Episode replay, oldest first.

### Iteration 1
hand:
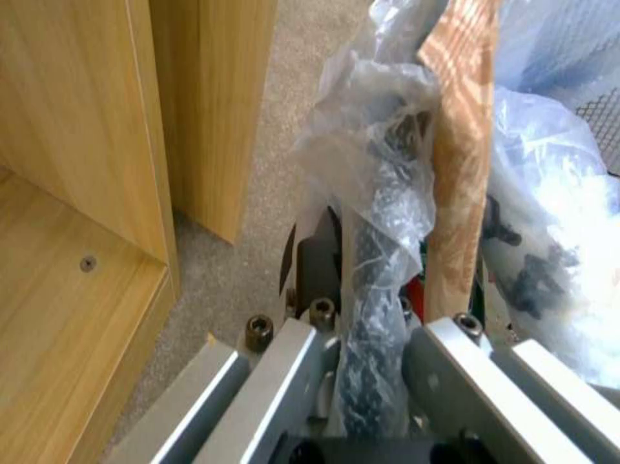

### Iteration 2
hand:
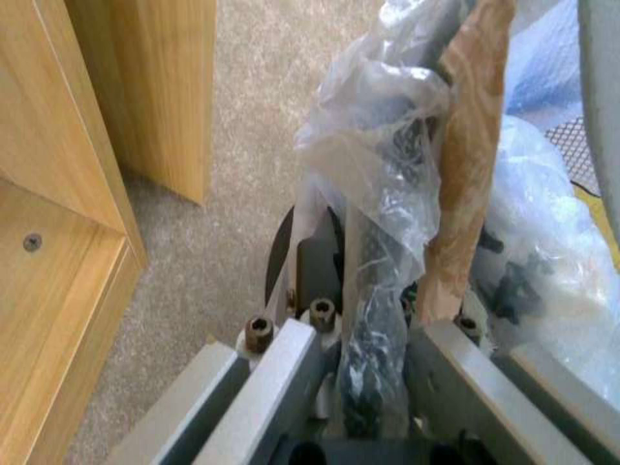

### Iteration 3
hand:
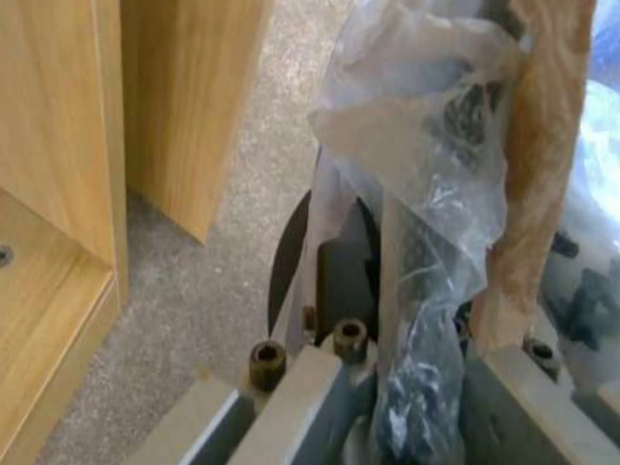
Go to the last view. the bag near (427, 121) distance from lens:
99 millimeters
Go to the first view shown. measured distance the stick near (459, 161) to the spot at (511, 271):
118 millimeters
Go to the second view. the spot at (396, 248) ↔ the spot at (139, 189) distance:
433 millimeters
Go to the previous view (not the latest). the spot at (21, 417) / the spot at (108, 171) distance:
170 millimeters
